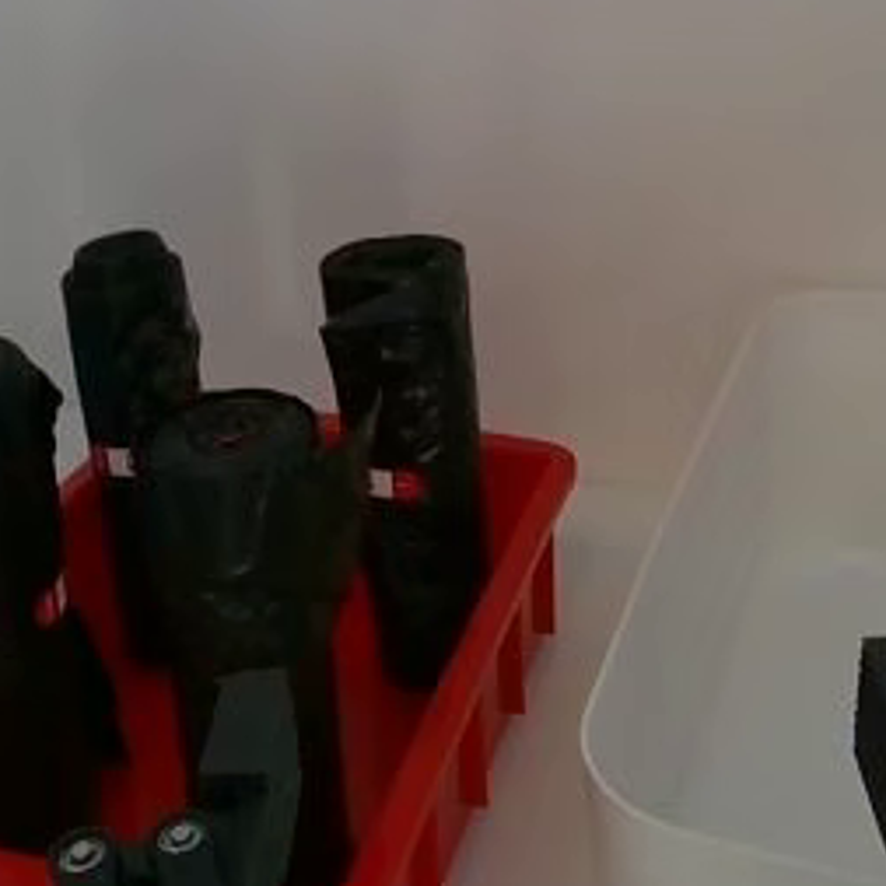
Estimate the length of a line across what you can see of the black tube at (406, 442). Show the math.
Real size ~ 15.9 cm
Opposite edges: (389, 241), (427, 688)
Size in pixels = sqrt((427 - 389)**2 + (688 - 241)**2) = 449 px
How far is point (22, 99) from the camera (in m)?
0.640
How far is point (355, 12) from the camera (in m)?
0.579
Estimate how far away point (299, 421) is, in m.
0.347
